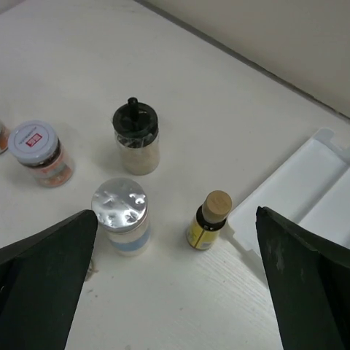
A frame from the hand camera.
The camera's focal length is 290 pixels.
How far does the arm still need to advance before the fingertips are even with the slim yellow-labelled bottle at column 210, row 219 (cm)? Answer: about 8.7 cm
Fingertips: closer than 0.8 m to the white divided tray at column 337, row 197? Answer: yes
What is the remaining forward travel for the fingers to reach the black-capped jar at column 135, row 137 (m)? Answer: about 0.204 m
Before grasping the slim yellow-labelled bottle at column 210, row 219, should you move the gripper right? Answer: yes
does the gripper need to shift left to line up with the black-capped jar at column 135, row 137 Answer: yes
